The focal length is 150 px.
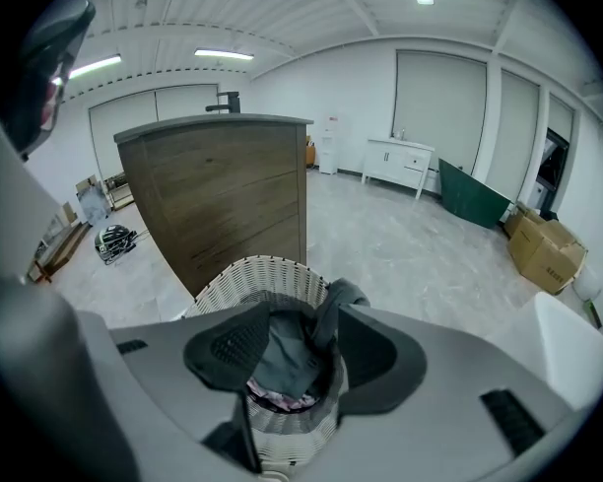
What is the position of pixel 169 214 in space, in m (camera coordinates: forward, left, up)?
(0.224, 0.248, 0.047)

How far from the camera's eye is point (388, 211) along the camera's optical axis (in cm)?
154.0

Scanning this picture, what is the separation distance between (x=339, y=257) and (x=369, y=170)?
1960 mm

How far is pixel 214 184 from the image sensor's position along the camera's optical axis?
0.27 meters

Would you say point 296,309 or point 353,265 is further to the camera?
point 353,265

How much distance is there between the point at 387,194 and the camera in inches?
78.42

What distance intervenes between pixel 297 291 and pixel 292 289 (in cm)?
1.7

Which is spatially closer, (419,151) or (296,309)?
(296,309)

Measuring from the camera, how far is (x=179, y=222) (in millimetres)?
245

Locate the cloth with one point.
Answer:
[285,346]

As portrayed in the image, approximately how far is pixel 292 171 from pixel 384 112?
2.89m

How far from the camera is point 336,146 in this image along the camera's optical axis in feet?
8.70

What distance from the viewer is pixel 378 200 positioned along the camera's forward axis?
5.867 feet

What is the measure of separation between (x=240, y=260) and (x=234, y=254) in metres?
0.02

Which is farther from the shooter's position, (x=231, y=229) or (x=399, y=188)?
(x=399, y=188)

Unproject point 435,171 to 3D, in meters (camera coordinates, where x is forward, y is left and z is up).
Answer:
(1.833, -2.282, 1.161)

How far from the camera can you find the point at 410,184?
1.86 metres

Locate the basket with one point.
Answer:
(249, 279)

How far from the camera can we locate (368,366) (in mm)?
63
